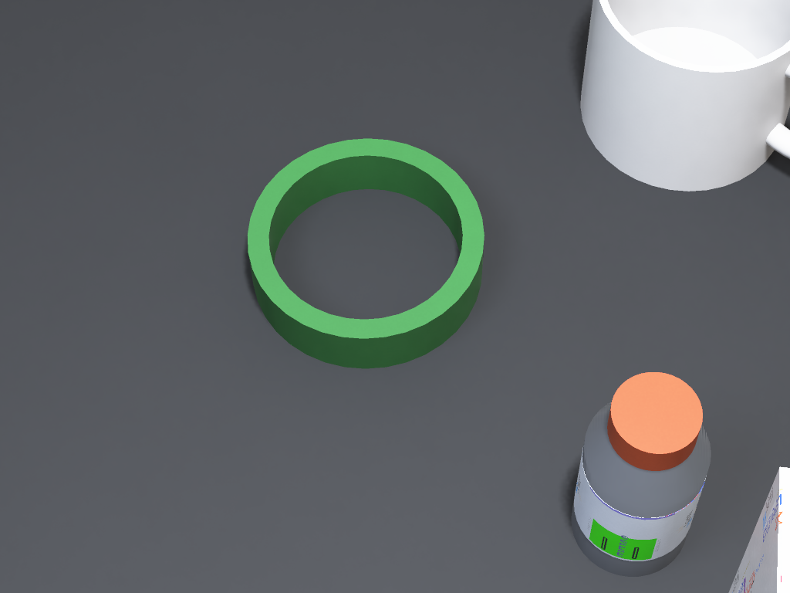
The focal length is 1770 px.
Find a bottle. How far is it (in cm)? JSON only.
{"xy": [641, 476], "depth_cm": 58.5}
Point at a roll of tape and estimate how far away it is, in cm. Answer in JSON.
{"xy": [359, 174], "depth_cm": 72.4}
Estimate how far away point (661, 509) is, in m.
0.594
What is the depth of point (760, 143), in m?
0.717
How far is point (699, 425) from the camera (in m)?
0.577
